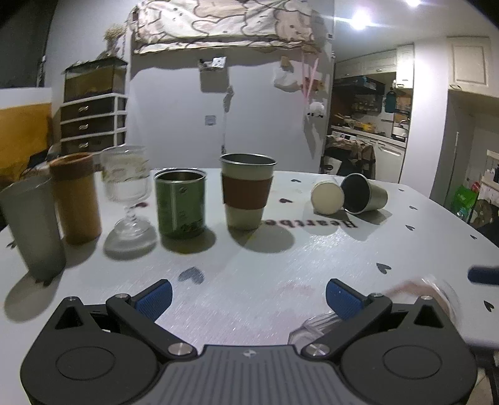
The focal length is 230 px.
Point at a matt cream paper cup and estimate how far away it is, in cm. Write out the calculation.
Position in the image: (327, 194)
Opposite edges: (321, 180), (332, 214)
Size in the image = √((332 - 321)² + (214 - 180)²) = 36 px
Physical size ≈ 6.8 cm
Depth = focal length · physical size / size in the image = 230 · 6.8 / 36 = 43.4 cm
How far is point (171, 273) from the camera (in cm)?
25.0
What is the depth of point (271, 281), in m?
0.255
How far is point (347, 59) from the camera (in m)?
2.428
